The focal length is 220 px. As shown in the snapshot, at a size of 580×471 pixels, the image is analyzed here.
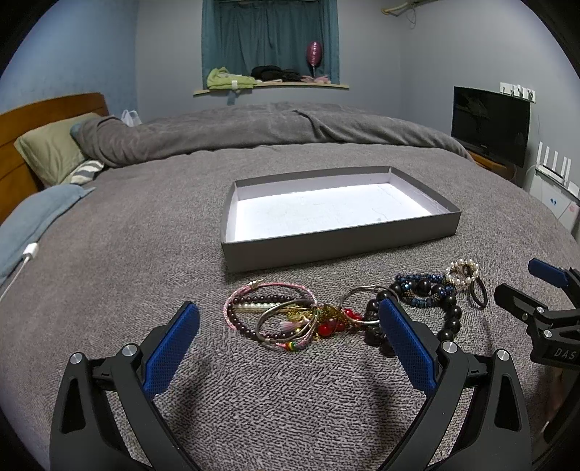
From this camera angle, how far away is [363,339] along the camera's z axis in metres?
0.141

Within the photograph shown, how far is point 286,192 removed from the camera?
0.369 metres

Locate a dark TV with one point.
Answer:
(489, 123)

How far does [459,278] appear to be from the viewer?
17.2cm

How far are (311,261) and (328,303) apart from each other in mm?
53

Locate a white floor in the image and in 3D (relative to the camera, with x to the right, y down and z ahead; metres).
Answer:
(329,208), at (0.057, -0.045, 0.321)

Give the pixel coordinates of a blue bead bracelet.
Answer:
[422,286]

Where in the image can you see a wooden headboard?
(57, 113)

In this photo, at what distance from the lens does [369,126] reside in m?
0.741

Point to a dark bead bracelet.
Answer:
(450, 319)

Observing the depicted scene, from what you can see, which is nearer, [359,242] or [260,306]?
[260,306]

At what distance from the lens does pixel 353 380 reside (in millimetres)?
114

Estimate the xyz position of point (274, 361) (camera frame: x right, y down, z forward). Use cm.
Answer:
(-1.0, 7.9, 13.0)

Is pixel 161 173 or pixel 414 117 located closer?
pixel 161 173

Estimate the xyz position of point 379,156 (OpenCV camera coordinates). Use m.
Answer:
(0.263, -0.245, 0.589)

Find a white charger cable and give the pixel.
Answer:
(25,255)

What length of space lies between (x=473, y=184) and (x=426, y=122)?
1771mm

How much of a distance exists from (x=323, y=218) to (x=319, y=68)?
111.15 inches

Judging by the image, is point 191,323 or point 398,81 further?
point 398,81

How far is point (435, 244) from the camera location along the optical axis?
0.744 feet

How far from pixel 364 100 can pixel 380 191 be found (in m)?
2.321

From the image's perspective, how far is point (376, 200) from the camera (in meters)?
0.334

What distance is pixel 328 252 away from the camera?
21.5cm
